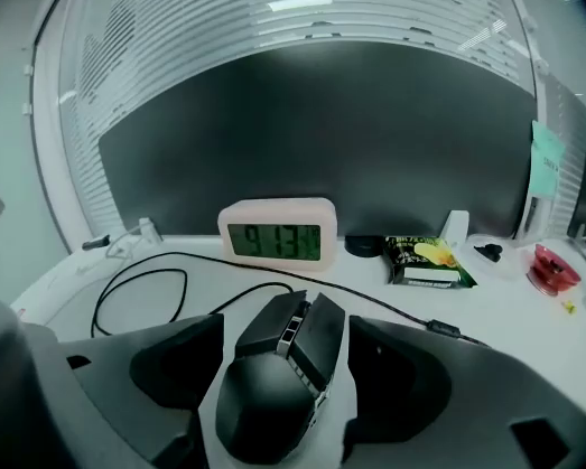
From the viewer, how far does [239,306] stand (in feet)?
0.513

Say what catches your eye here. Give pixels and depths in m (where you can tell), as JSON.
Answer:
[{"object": "pink clock", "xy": [279, 236], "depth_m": 0.183}, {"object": "snack packet", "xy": [425, 262], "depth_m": 0.154}, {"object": "black wired mouse", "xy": [275, 392]}]

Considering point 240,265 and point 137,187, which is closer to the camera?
point 240,265

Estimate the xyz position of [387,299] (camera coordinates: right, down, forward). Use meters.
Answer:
(0.093, 0.063, 0.150)

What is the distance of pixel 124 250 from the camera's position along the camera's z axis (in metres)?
0.268

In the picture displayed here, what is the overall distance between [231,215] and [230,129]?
4.38 inches

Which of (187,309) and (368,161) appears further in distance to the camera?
(368,161)

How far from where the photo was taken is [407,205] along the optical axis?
19.7 centimetres

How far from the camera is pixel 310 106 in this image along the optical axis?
16.1cm

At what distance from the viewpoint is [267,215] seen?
17.7cm

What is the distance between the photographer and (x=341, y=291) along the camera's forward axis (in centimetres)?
16.6

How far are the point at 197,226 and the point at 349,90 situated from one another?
0.292m

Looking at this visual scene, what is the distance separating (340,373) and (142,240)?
0.418m

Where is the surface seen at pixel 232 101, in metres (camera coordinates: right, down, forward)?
(-0.070, -0.163, 0.165)

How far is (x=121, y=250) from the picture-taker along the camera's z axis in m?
0.269

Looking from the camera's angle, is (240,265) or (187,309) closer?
(187,309)

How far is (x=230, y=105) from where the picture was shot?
0.167m

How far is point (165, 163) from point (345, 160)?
0.267 meters
